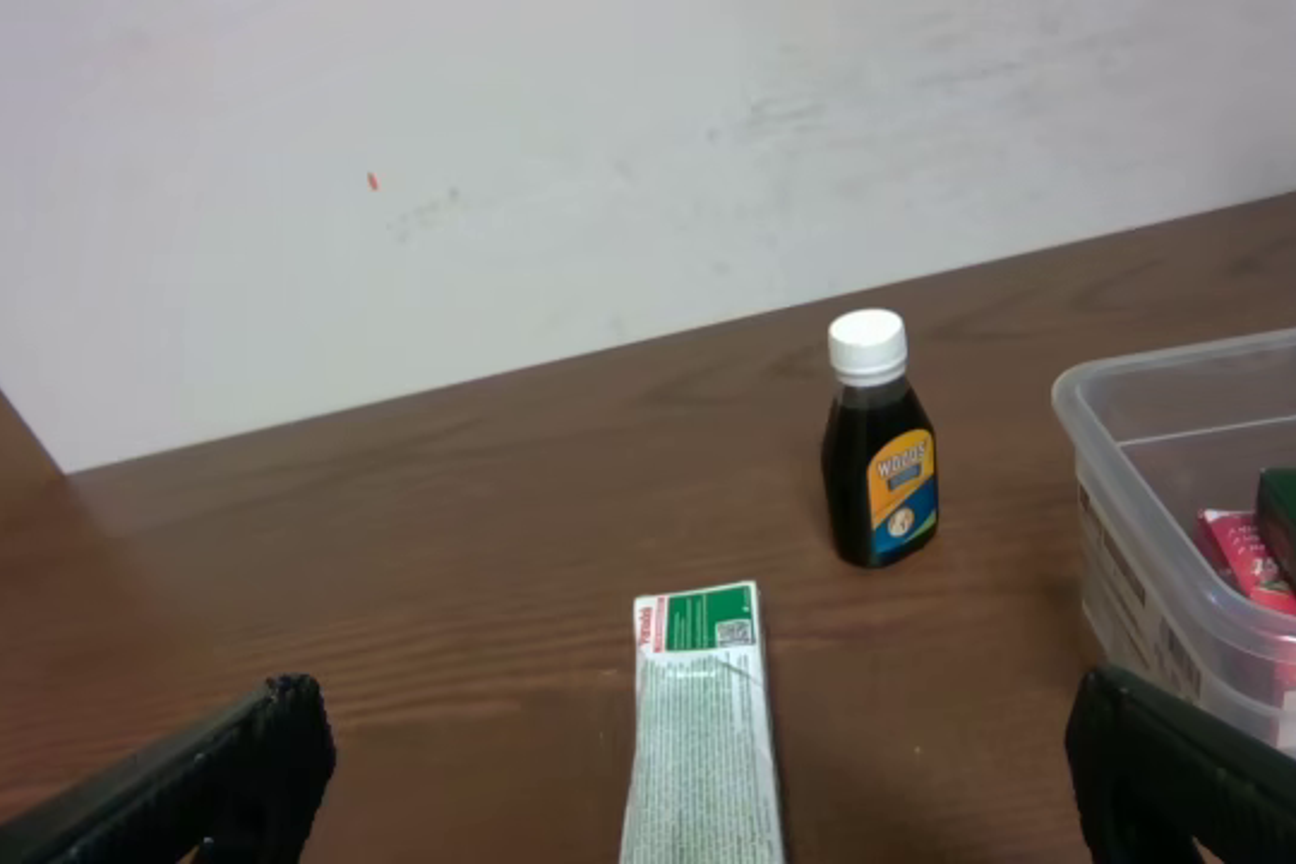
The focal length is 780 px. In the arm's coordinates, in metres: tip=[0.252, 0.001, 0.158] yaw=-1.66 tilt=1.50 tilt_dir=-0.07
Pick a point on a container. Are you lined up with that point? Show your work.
Container: at (1194, 416)
Going straight down, the gripper lands: below the image
Offset right in the image ≈ 0.167 m
Offset up in the image ≈ 0.175 m
Image right, in the arm's axes = (cos(yaw), sin(yaw)) = (cos(-1.66), sin(-1.66)) = (-0.089, -0.996)
Image up, in the arm's axes = (-sin(yaw), cos(yaw)) = (0.996, -0.089)
Move = offset right × image right + offset up × image up = 0.167 × (-0.089, -0.996) + 0.175 × (0.996, -0.089) = (0.159, -0.182) m
New position = tip + move = (0.252, 0.001) + (0.159, -0.182) = (0.411, -0.181) m
Length of the move = √(0.159² + (-0.182)²) = 0.242 m
Lined up (within 0.02 m)? 0.242 ≥ 0.02, so no
